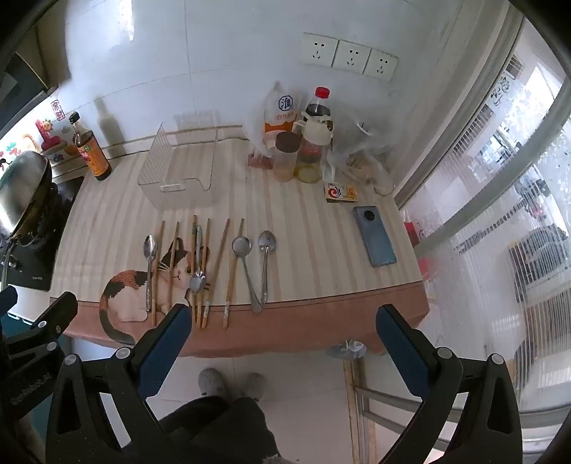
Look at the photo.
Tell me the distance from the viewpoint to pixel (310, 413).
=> It's 99.0 centimetres away.
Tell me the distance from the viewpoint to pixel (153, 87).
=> It's 41.4 centimetres away.
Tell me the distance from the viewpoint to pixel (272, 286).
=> It's 45.4 centimetres away.
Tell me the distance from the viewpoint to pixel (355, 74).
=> It's 45.5 centimetres away.
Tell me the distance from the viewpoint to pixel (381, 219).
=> It's 55.7 centimetres away.
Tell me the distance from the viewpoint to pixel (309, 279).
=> It's 46.9 centimetres away.
